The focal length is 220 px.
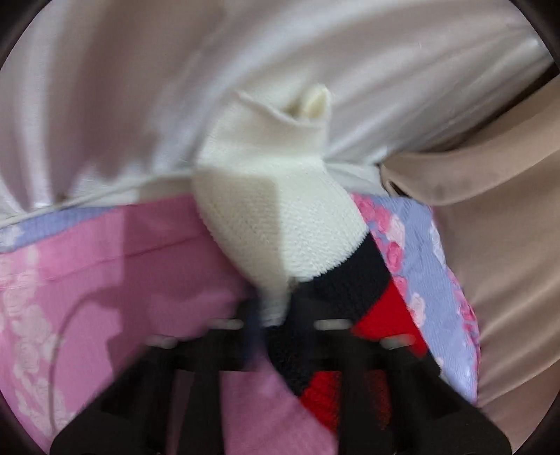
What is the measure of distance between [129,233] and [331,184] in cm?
12.2

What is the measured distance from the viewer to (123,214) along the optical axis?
0.087 metres

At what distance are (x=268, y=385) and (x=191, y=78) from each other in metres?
0.160

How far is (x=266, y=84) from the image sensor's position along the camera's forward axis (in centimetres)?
10.4

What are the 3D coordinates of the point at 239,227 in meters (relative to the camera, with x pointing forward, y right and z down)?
(0.105, -0.019, 0.000)

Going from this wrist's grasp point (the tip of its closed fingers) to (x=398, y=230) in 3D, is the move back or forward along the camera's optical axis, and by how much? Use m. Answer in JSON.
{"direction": "forward", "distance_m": 0.056}

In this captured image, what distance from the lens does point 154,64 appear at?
0.063m

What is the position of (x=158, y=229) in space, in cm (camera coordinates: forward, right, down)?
(9.5, -6.0, 0.1)

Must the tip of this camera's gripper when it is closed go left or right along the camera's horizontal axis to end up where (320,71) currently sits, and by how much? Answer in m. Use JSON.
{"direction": "right", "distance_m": 0.026}

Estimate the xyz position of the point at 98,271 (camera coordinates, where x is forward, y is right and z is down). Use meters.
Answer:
(0.072, -0.084, 0.021)

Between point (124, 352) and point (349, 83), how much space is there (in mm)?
205

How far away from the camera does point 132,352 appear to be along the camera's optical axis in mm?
67

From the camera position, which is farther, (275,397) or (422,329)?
(422,329)

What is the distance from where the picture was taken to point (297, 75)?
0.105 meters

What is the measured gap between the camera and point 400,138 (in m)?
0.208

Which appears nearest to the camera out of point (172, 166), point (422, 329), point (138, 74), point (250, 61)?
point (138, 74)

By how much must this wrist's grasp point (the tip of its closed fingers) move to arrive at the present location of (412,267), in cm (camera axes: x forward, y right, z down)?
(4.7, 12.9, 0.4)

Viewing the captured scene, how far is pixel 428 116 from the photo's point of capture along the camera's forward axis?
0.568 feet

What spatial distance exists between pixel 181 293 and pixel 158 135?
0.289 ft

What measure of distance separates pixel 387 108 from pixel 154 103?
183 mm

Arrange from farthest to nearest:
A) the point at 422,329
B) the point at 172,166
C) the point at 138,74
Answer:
the point at 422,329 > the point at 172,166 > the point at 138,74

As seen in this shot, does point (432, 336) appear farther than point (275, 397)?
Yes

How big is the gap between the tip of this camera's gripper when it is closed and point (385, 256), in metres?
0.096

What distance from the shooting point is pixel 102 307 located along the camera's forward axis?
0.222 ft

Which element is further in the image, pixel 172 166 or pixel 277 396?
pixel 172 166

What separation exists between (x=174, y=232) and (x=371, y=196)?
0.165 metres

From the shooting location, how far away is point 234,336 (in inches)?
3.02
